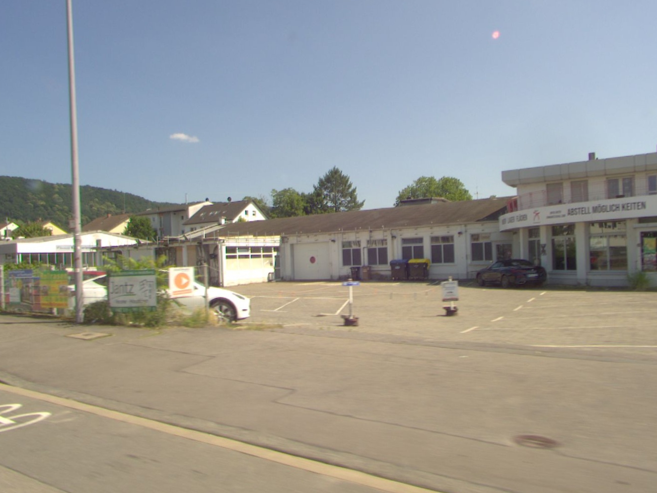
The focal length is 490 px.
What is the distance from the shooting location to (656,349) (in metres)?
8.52

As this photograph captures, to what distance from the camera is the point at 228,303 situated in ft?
43.4

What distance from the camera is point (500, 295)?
20199 mm

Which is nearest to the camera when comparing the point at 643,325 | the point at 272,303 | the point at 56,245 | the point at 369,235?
the point at 643,325

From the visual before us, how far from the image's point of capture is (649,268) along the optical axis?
19.7 meters

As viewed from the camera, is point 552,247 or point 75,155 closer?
point 75,155

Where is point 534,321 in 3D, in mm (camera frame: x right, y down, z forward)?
(5579, 1948, 13113)

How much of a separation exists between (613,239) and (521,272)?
4376mm

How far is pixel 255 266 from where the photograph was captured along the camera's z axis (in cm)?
3846

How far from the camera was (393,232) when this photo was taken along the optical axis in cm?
3600

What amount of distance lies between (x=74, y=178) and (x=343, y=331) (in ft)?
21.9

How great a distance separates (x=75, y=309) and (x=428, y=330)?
26.4 ft

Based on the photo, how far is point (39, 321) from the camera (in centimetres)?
1064

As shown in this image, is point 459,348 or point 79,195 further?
point 79,195

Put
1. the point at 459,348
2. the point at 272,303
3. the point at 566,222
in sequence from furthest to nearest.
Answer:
the point at 566,222 > the point at 272,303 > the point at 459,348

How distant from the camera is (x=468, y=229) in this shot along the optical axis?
33.1 m

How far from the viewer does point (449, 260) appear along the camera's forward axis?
33.9 m

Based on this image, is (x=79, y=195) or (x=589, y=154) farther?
(x=589, y=154)

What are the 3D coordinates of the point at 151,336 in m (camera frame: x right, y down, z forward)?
(-3.20, 1.57, 8.80)

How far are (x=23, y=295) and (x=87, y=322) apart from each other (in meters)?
3.07

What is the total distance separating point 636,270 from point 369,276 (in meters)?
18.6

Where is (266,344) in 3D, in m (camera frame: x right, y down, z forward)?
(-1.03, 1.57, 8.10)

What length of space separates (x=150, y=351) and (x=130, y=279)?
115 inches
